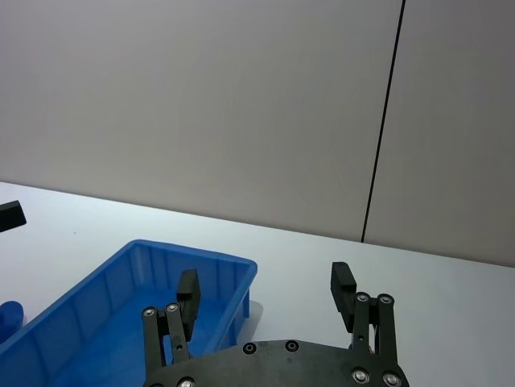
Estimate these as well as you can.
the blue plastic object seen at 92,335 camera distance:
35.9 cm.
